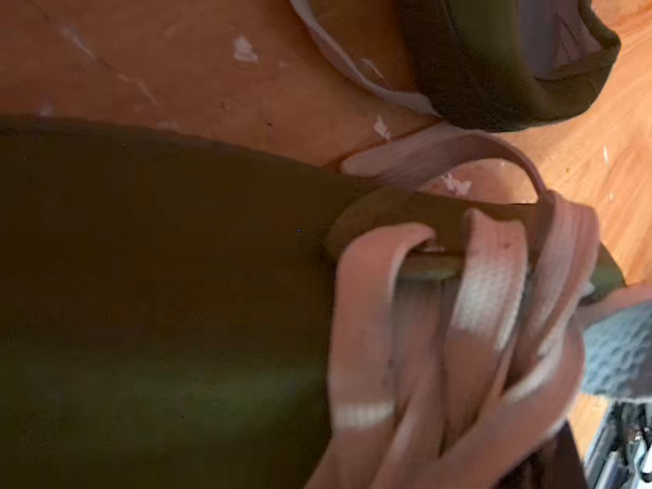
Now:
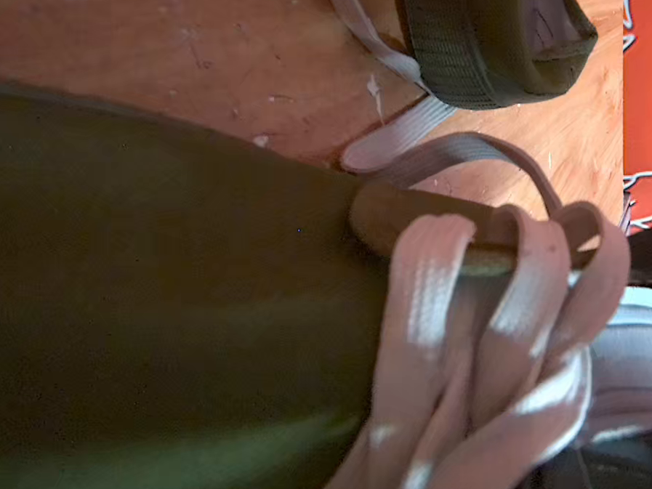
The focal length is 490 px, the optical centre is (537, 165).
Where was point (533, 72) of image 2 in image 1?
[541, 98]
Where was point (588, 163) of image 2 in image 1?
out of view
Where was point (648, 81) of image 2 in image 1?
out of view
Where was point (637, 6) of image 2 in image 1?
out of view
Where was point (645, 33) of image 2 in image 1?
out of view
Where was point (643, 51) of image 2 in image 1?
out of view
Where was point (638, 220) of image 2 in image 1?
out of view
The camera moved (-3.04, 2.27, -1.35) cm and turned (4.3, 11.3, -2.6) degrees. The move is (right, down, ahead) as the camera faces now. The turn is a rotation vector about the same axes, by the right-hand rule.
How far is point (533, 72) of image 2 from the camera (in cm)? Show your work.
Same point in image 1: (541, 98)
Lens distortion: small
Corrected for the turn = (541, 98) rotated by (-4.3, -11.3, 2.6) degrees = (446, 132)
Parallax in x = 446 − 533 = -87 px
Pixels from centre = 446 − 537 = -91 px
Depth = (focal length × move right − pixels from centre × move ahead) ÷ parallax = (490 × (-3.04) − (-91) × (-1.35)) ÷ (-87) = (-1489.6 − 122.85) ÷ (-87) = -1612.45 ÷ (-87) = 18.5 cm
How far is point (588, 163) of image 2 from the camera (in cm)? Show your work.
Same point in image 1: out of view, so can't triangulate
Depth by eye ≈ 49.0 cm
